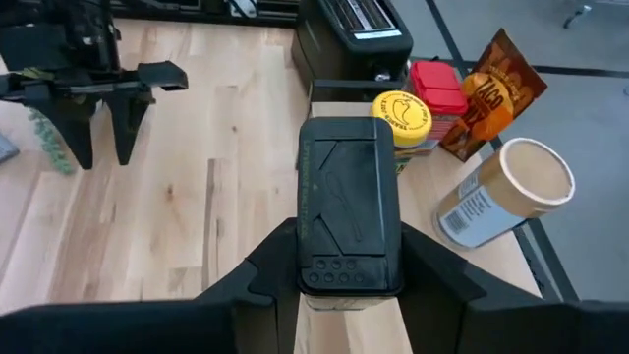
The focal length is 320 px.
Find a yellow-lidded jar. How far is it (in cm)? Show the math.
Pixel: (398, 107)
Opposite edges: (390, 91), (416, 149)
Apparent size = sqrt((416 - 390)**2 + (149 - 91)**2) = 64 px
True size ~ 5.0 cm
Depth = focal length * true size / apparent size = 320 * 5.0 / 64 = 25.0 cm
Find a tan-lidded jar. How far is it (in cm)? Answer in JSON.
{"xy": [518, 186], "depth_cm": 22.3}
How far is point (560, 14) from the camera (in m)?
2.468
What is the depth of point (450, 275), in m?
0.069
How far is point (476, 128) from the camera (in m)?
0.337
